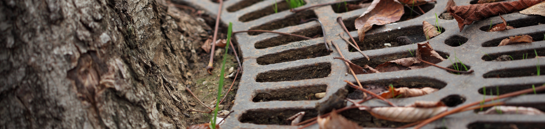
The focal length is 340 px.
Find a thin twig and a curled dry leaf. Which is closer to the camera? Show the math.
Thin twig: pixel (274, 32), depth ≈ 52.6 cm
Curled dry leaf: pixel (405, 113), depth ≈ 31.8 cm
Comparison: 31.8 < 52.6
Closer to the camera: curled dry leaf
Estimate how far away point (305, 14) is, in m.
0.578
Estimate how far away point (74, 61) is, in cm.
30.2
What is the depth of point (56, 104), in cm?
30.3
